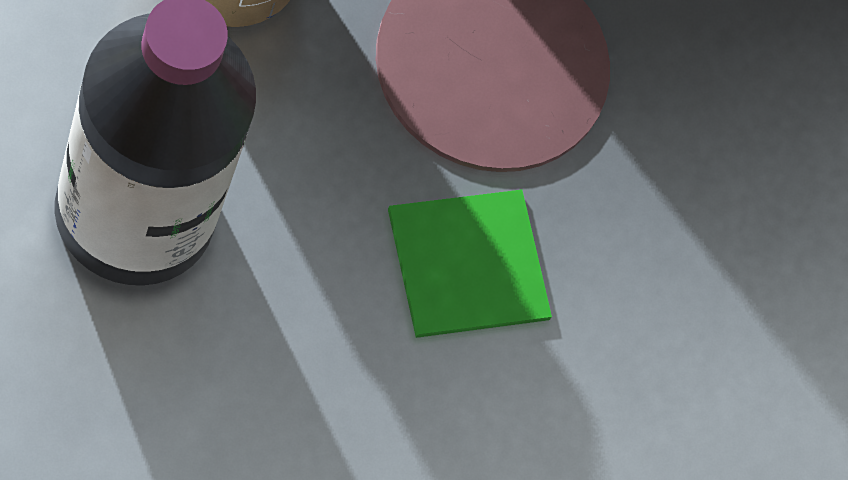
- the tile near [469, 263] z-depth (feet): 4.9
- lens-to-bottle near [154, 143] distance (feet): 4.4
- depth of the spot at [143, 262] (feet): 4.7
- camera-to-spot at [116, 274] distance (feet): 4.8
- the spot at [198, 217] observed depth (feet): 4.6
